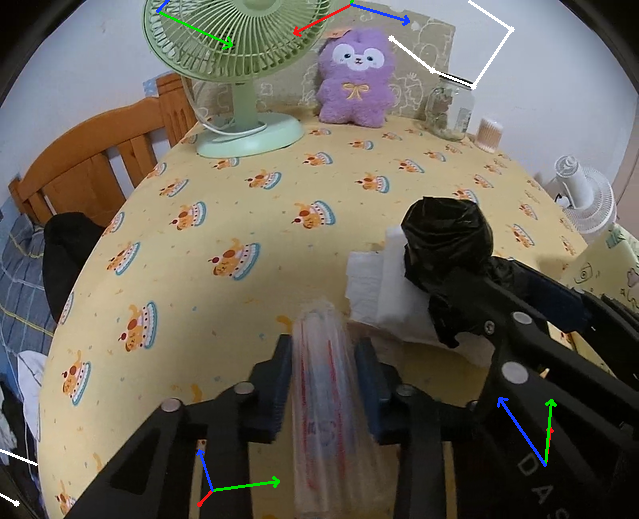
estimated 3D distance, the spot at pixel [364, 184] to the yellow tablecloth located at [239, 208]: 128 millimeters.
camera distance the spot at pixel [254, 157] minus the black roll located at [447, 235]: 192 millimeters.
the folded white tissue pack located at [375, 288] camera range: 139 millimeters.
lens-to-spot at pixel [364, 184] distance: 241 millimeters.
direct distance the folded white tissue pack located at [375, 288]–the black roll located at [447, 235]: 58 millimeters.
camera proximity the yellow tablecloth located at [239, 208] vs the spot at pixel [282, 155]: The yellow tablecloth located at [239, 208].
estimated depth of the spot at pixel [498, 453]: 35 millimeters.
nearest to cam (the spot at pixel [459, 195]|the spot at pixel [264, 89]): The spot at pixel [459, 195].
